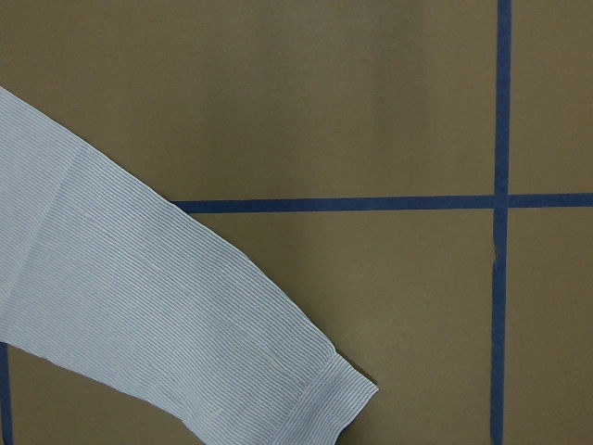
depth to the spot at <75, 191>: 0.34 meters.
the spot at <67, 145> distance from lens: 0.34 meters.
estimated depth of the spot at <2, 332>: 0.36 meters.
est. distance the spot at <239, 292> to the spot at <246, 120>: 0.13 meters.
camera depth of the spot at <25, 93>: 0.34 meters.
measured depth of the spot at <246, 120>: 0.33 meters.
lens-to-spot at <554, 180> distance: 0.31 meters.
